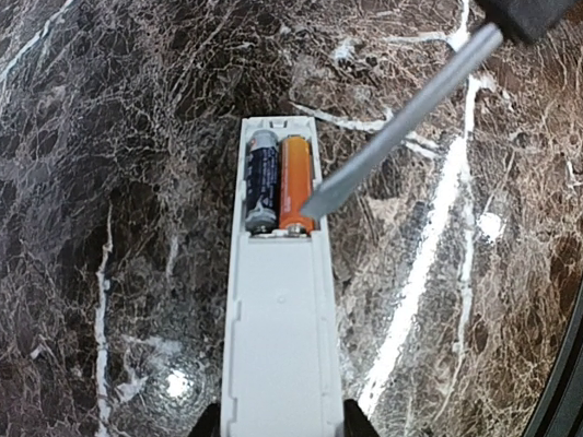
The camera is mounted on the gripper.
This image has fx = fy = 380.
the spot at pixel (x=120, y=148) depth = 16.2 centimeters.
nearest pick (the spot at pixel (x=410, y=374), the spot at pixel (x=263, y=339)) = The spot at pixel (x=263, y=339).
estimated depth of the spot at pixel (x=463, y=143) = 16.8 centimeters.
the spot at pixel (x=447, y=271) distance from lens = 16.2 centimeters.
point-to-point distance the spot at pixel (x=410, y=374)–the spot at pixel (x=120, y=148) = 17.1 centimeters.
the spot at pixel (x=566, y=126) depth value = 17.2 centimeters.
